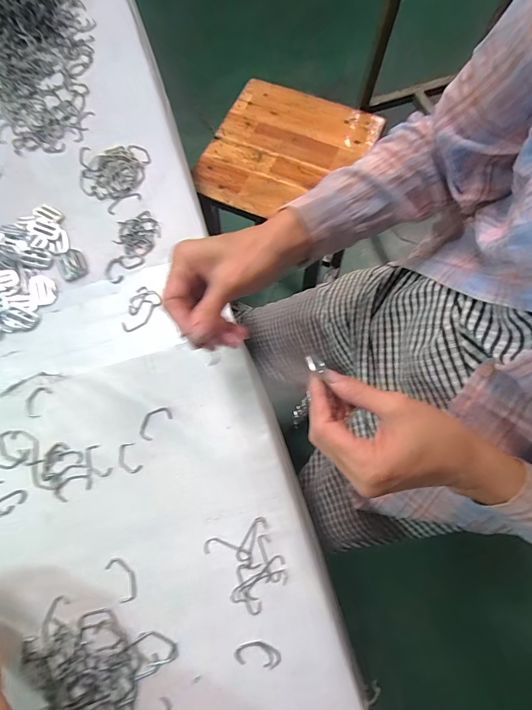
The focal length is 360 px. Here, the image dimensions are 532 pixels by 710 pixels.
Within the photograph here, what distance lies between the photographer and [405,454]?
235 millimetres

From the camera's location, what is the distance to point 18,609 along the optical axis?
0.328 m

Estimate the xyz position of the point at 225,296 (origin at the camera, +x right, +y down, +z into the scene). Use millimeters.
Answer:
(-30, -44, 267)

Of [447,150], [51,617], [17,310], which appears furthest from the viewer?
[17,310]

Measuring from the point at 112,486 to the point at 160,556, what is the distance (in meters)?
0.080

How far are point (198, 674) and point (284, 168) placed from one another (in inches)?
27.93

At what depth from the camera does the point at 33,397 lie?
0.379m

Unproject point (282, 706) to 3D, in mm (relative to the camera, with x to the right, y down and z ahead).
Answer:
(14, 294, 309)

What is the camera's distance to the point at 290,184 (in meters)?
0.643

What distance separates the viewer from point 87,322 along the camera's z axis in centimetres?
40.4

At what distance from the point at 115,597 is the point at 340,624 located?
204 mm

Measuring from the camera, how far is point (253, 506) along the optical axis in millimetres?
350

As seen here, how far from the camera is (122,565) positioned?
33.9cm

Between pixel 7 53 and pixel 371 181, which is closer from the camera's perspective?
pixel 371 181

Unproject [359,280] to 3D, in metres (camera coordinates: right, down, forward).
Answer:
(0.130, -0.104, 0.494)

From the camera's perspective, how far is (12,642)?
0.322 meters

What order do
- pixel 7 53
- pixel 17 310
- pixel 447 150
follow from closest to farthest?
pixel 447 150, pixel 17 310, pixel 7 53

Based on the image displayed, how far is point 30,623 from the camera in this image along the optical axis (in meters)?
0.325

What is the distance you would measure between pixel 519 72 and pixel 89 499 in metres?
0.487

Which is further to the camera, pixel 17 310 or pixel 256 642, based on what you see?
pixel 17 310

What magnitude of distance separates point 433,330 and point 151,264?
12.58 inches

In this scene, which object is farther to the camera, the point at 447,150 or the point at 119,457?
the point at 119,457

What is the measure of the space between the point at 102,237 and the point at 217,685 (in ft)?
1.531
